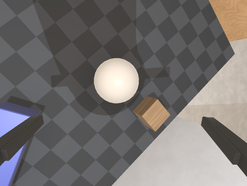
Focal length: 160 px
Can you tell me whether the ball seen at (116, 80) or the cube seen at (152, 112) is closer to the camera?
=> The ball.
Given 34 cm, is the spot at (1, 91) nearer the camera than that? (yes/no)
=> Yes.
What's the depth of the block seen at (7, 123) in this frame, in centimetres?
=> 16.2 cm.
From the camera, how far is the spot at (5, 174), in centimetres?
=> 16.6 cm.
